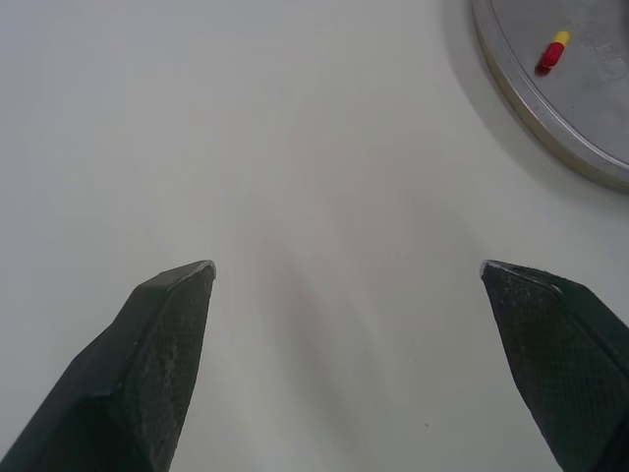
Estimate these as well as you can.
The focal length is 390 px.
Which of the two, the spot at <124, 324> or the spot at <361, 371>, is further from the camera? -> spot at <361, 371>
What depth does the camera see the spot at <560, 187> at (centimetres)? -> 16.8
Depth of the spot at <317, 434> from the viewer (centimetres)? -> 15.4
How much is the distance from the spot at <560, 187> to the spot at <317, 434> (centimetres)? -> 14.8
